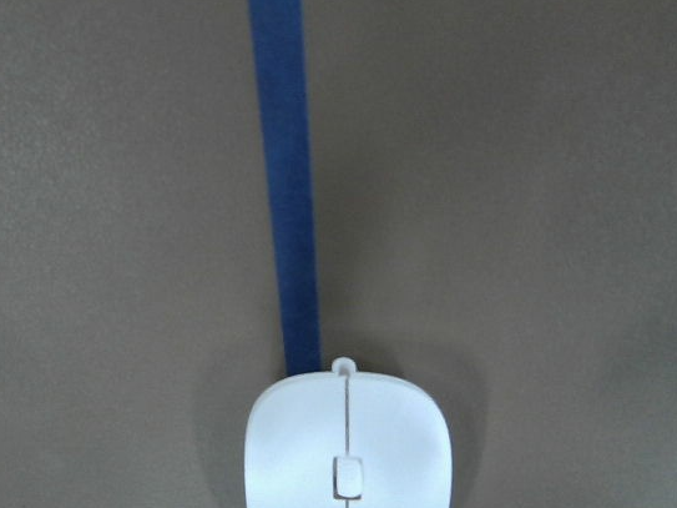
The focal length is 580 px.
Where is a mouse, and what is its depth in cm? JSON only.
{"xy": [349, 464], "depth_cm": 15.2}
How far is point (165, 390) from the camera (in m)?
0.172
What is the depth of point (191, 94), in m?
0.119
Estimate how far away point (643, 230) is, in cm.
13.1
